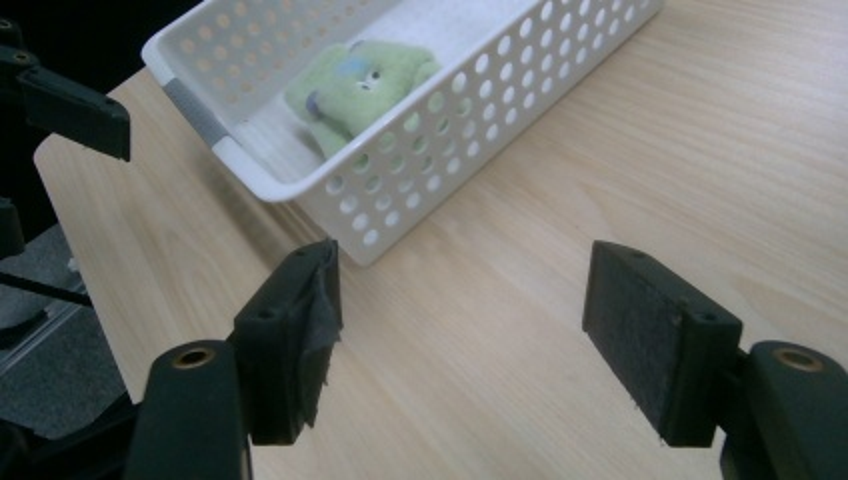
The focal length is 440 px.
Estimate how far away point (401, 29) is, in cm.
35.7
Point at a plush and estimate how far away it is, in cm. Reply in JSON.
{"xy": [357, 79], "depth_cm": 25.2}
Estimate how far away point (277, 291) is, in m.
0.08
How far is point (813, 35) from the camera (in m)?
0.24
